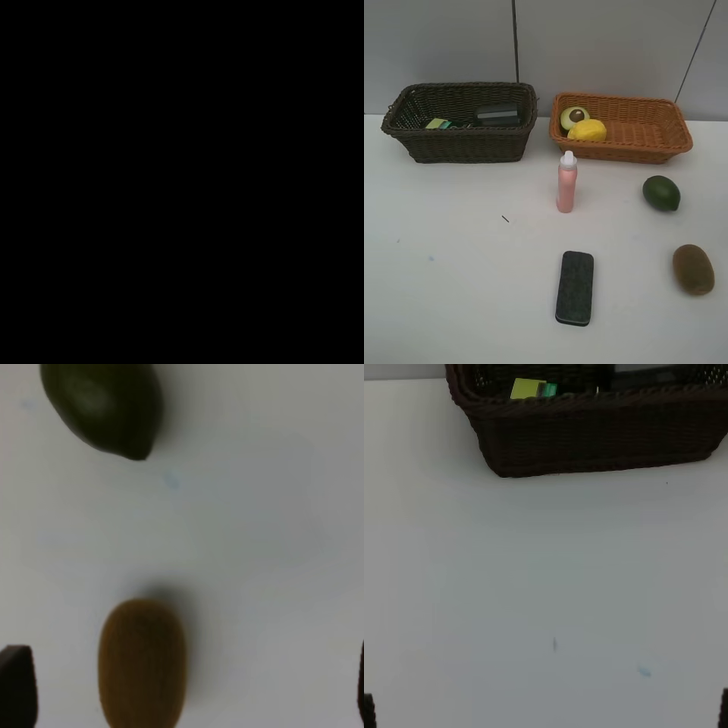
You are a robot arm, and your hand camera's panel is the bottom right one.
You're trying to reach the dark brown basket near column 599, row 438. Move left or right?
right

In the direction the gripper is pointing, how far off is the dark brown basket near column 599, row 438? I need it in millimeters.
360

